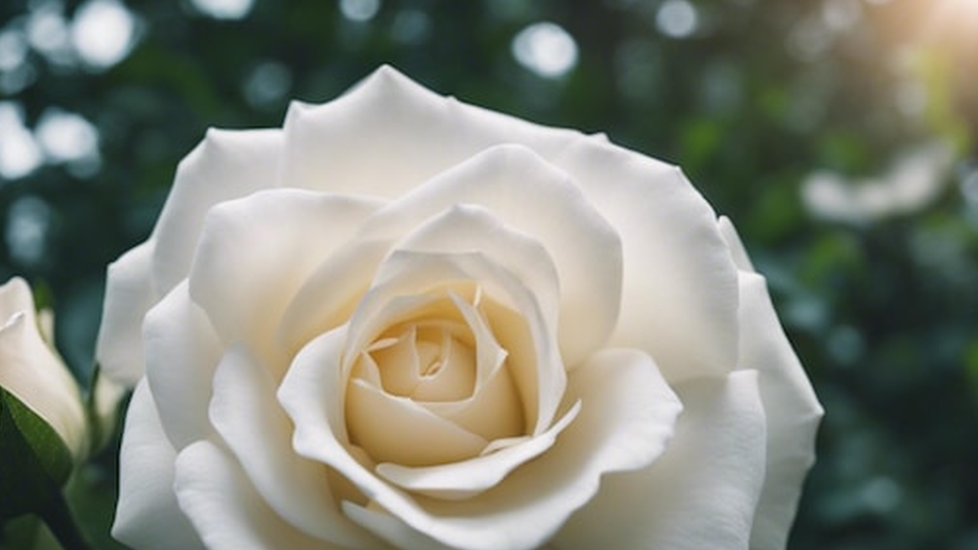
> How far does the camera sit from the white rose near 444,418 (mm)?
256 mm
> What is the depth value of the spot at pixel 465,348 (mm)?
267 mm
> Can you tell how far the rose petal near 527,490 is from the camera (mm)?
252 mm
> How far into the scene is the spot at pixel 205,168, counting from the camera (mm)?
269 mm
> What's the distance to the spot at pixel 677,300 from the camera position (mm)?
258 mm
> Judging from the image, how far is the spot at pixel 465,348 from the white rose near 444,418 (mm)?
16 mm
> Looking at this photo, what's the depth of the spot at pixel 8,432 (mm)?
258 mm
